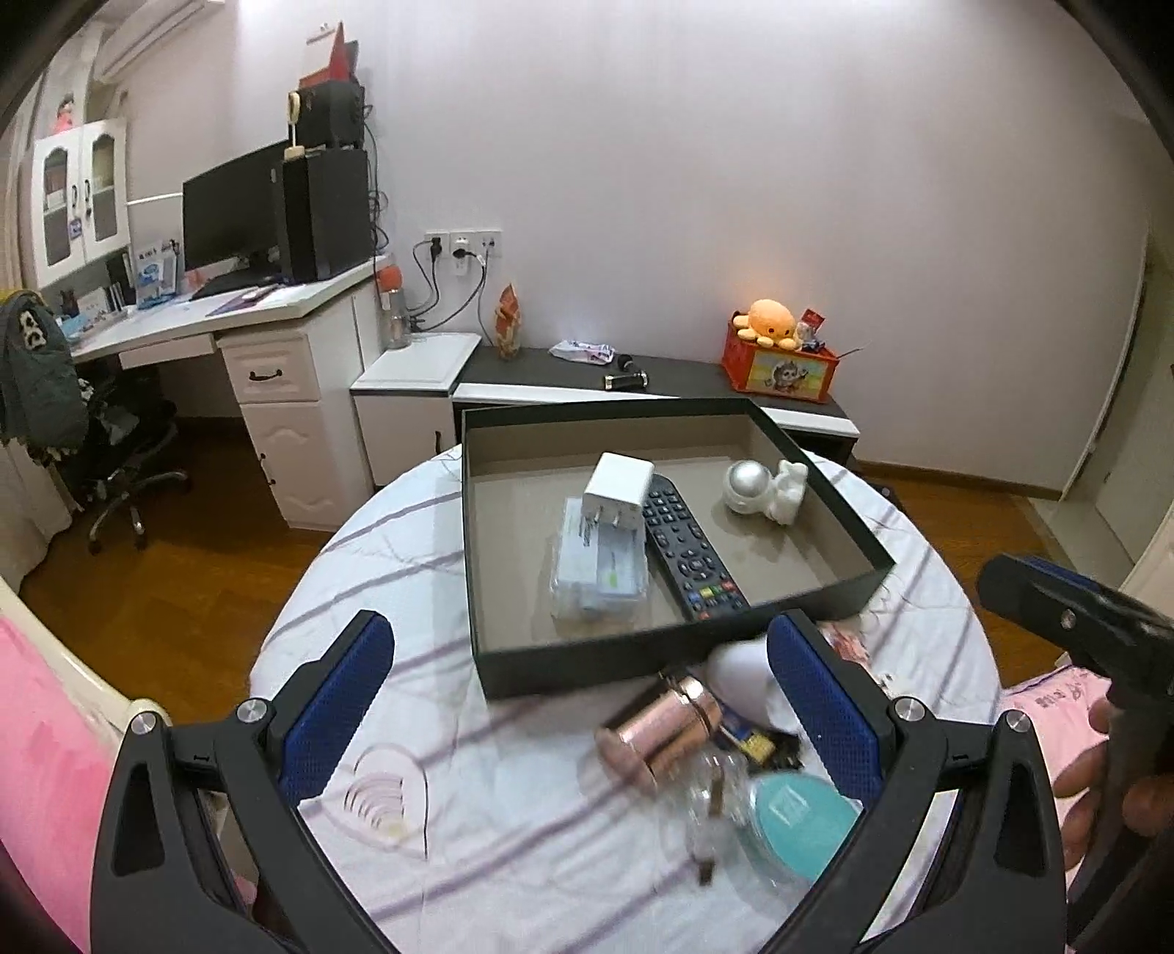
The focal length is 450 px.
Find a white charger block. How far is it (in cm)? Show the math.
Pixel: (617, 488)
Opposite edges: (588, 484), (646, 496)
Apparent span = √((646 − 588)² + (496 − 484)²) = 59 px
Actual span ≈ 3.9 cm
Depth = focal length × actual span / apparent span = 450 × 3.9 / 59 = 29.7 cm
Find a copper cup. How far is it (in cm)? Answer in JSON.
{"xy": [670, 720], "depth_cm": 19.2}
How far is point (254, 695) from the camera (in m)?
0.213
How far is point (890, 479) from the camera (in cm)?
167.2
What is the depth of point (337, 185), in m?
0.898
